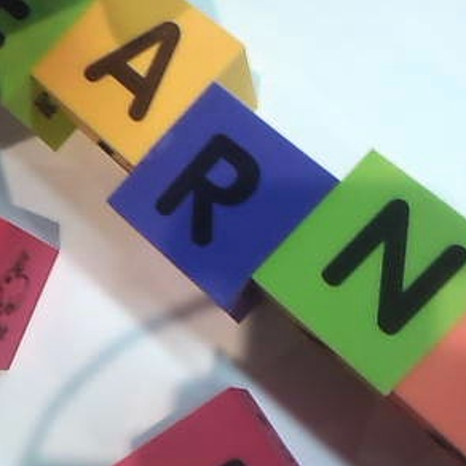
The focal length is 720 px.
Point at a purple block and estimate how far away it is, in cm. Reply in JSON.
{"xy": [222, 187], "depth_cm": 21.7}
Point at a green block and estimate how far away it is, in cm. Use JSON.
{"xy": [382, 319], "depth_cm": 20.0}
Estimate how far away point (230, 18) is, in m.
0.279
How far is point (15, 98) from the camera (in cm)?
24.3
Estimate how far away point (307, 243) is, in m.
0.208
